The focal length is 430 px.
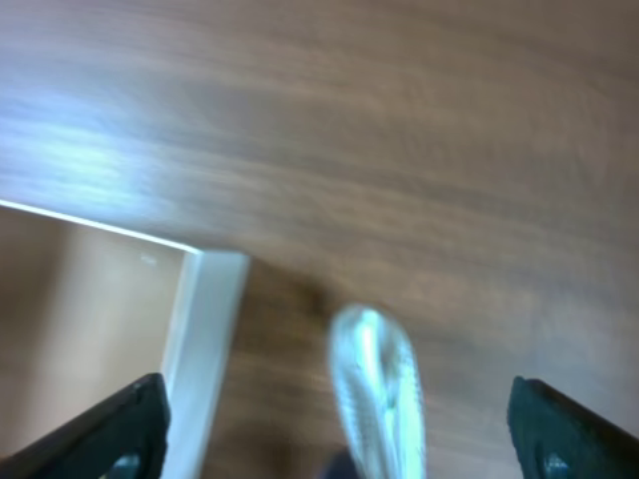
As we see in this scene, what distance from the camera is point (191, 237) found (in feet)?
1.049

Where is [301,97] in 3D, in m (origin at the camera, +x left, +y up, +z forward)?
(0.013, 0.105, 0.320)

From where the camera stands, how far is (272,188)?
0.318 meters

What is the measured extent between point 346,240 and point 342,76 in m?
0.121

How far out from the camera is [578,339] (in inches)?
11.71

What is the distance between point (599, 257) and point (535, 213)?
5.7cm

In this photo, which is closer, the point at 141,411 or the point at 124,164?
the point at 141,411

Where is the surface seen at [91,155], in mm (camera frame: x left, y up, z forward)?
(167, 62, 328)

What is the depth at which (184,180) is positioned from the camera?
12.69 inches

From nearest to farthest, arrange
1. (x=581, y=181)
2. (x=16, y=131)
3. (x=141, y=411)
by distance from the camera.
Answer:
(x=141, y=411) < (x=581, y=181) < (x=16, y=131)

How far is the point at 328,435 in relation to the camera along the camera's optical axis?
0.306 metres

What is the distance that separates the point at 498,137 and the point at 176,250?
249 millimetres

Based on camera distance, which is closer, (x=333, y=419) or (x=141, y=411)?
(x=141, y=411)

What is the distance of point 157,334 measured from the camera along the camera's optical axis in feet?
1.038

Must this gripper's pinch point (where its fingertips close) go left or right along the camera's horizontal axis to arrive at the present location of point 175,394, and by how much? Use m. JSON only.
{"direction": "left", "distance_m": 0.081}

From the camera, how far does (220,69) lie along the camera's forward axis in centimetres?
32.5

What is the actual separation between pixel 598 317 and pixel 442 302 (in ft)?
0.374

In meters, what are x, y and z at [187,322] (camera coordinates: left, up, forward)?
(0.066, -0.042, 0.222)

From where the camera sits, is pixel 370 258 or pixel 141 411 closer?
pixel 141 411

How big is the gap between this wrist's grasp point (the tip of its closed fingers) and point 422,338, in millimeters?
224

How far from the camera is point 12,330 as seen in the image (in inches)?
12.74

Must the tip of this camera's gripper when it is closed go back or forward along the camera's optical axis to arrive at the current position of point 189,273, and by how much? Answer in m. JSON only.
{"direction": "forward", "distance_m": 0.123}

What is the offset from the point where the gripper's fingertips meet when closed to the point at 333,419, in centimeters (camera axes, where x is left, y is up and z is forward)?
(-0.4, -9.3, 21.1)

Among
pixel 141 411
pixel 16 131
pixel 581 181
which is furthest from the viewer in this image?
pixel 16 131

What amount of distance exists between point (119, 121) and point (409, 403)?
29.5 centimetres

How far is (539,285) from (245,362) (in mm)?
219

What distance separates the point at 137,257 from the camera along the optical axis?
32.0cm
